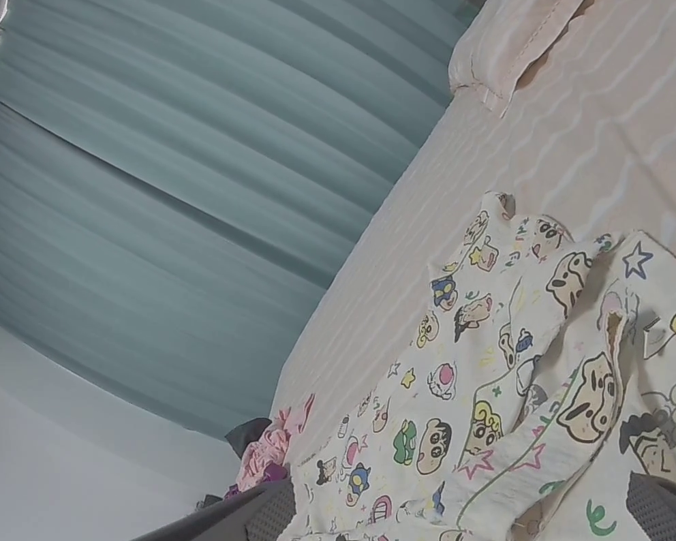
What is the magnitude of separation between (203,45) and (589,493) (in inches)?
74.37

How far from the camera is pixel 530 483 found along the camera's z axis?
14.0cm

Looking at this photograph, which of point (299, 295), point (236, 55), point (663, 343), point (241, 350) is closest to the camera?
point (663, 343)

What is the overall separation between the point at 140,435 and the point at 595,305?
10.181 feet

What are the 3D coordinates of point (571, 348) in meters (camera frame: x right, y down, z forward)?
(0.148, 0.049, 0.189)

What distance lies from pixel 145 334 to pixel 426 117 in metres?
2.064

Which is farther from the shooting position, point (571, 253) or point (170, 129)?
point (170, 129)

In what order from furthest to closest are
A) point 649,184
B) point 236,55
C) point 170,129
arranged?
1. point 170,129
2. point 236,55
3. point 649,184

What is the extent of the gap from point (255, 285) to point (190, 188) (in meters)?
0.596

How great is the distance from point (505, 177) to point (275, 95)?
137.9 cm

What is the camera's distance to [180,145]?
1.681 metres

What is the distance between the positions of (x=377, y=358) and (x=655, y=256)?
0.452 m

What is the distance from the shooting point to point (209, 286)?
6.605 ft

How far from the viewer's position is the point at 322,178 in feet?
5.484

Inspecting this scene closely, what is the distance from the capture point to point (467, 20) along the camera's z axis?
1288 mm

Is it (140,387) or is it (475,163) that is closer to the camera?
(475,163)

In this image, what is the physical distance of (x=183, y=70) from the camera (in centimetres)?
152.5

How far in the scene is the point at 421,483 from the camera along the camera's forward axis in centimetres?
26.9

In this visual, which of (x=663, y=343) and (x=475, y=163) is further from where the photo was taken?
(x=475, y=163)

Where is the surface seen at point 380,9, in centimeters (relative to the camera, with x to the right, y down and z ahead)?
(10.7, -109.6, 132.3)

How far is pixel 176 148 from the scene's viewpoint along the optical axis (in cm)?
169.0

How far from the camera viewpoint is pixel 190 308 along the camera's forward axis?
2.098 metres

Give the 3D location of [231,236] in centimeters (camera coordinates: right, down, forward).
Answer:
(-54.9, -17.7, 186.7)
